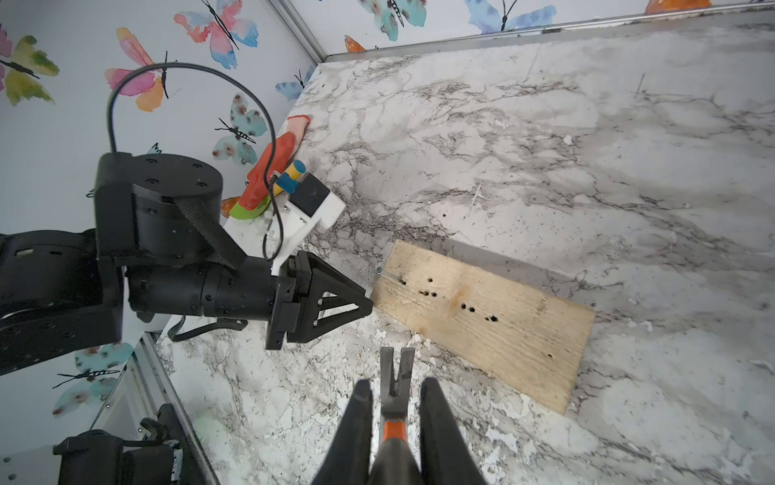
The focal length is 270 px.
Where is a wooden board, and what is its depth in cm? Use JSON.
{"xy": [526, 346], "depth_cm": 22.6}
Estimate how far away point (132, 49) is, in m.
0.475
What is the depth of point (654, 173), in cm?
26.0
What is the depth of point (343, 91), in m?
0.573
